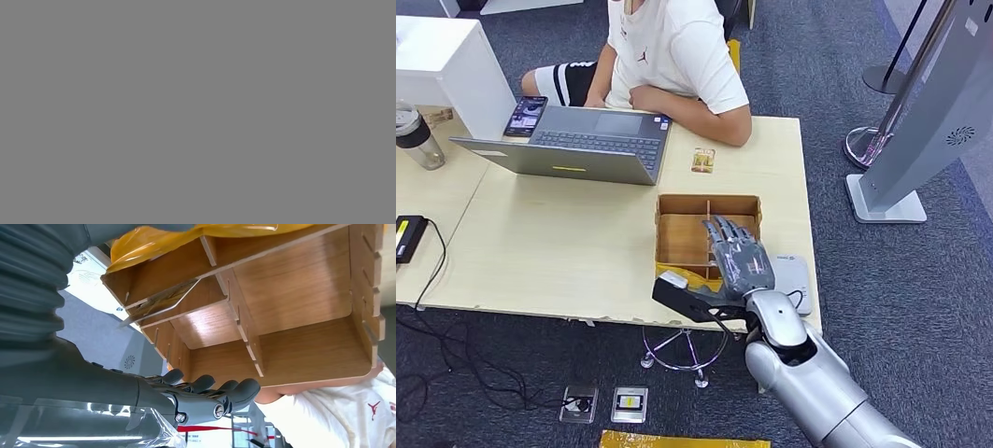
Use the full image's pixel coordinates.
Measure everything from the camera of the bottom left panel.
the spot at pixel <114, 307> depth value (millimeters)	293
